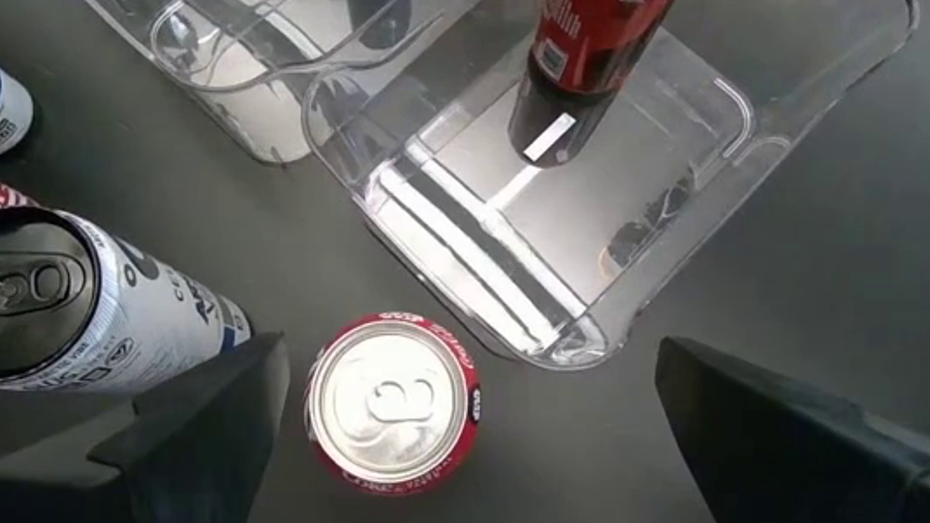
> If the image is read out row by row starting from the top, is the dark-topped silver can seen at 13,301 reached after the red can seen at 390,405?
No.
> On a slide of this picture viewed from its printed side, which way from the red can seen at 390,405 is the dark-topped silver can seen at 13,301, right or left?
Left.
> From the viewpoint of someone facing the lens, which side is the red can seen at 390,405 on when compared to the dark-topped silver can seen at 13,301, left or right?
Left.
